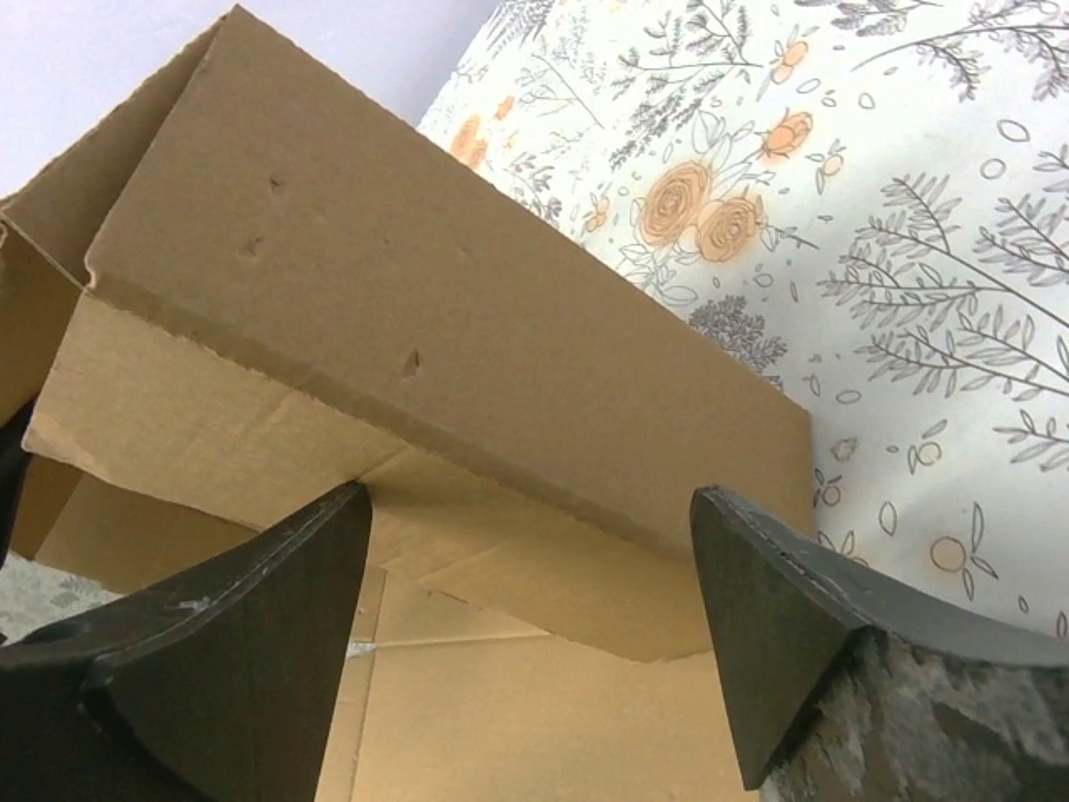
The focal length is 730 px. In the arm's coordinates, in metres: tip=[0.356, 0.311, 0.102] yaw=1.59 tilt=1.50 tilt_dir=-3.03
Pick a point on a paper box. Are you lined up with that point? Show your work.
Paper box: at (293, 318)
Where the gripper would land if lowered vertically: (529, 498)
Offset right in the image ≈ 0.008 m (measured parallel to the ground, though from here the point appears left of the landing spot)
Offset up in the image ≈ 0.012 m
Image right, in the arm's axes = (cos(yaw), sin(yaw)) = (cos(1.59), sin(1.59)) = (-0.019, 1.000)
Image up, in the arm's axes = (-sin(yaw), cos(yaw)) = (-1.000, -0.019)
Move = offset right × image right + offset up × image up = 0.008 × (-0.019, 1.000) + 0.012 × (-1.000, -0.019) = (-0.012, 0.008) m
Goal = tip + move = (0.356, 0.311) + (-0.012, 0.008) = (0.344, 0.319) m
Length of the move = √((-0.012)² + 0.008²) = 0.014 m
Lined up (within 0.02 m)? 0.014 < 0.02, so yes
